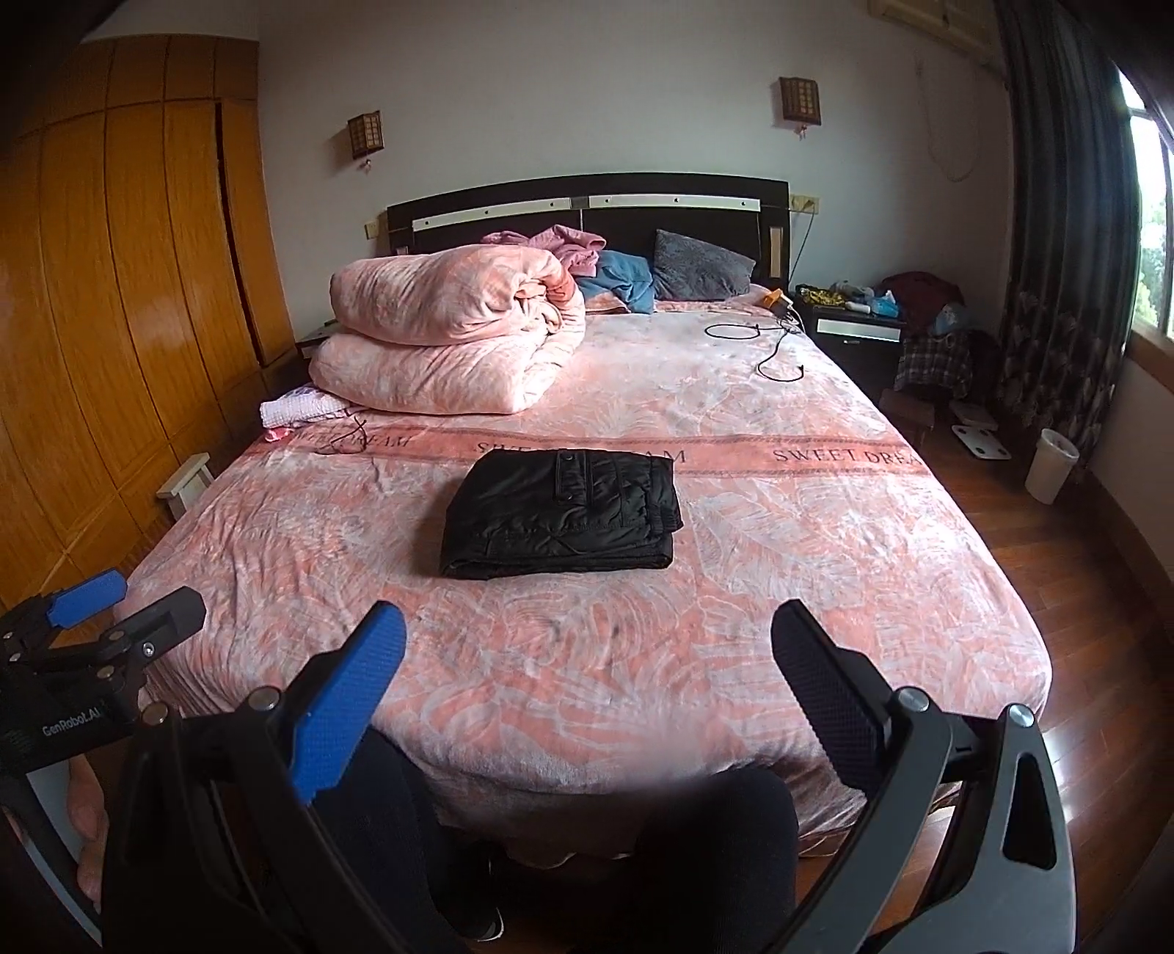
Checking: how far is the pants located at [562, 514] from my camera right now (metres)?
around 0.605 m
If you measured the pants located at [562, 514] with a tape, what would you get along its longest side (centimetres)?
around 33.9 cm
